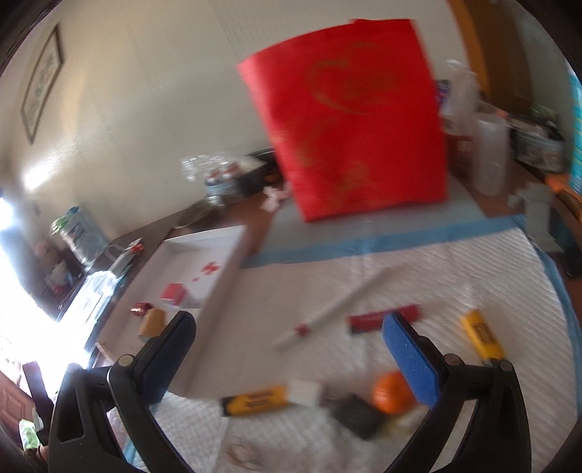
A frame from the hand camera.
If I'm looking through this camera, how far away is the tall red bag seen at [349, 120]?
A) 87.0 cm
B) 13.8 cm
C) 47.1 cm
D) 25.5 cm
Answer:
D) 25.5 cm
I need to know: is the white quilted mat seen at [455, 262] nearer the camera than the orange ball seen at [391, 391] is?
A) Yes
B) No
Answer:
B) No
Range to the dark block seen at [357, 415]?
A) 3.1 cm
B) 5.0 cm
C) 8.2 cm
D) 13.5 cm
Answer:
D) 13.5 cm
